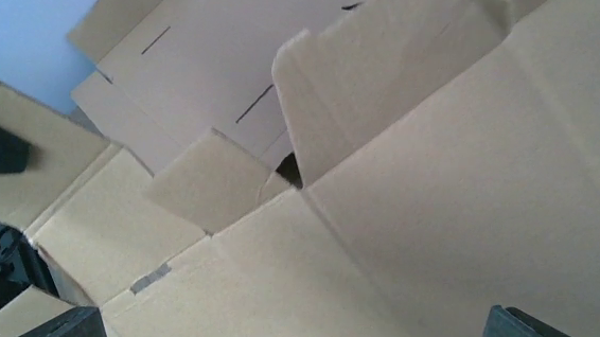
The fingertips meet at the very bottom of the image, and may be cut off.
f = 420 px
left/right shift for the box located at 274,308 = 8mm left
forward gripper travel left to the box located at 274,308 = 65mm
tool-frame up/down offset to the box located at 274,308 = 52mm down
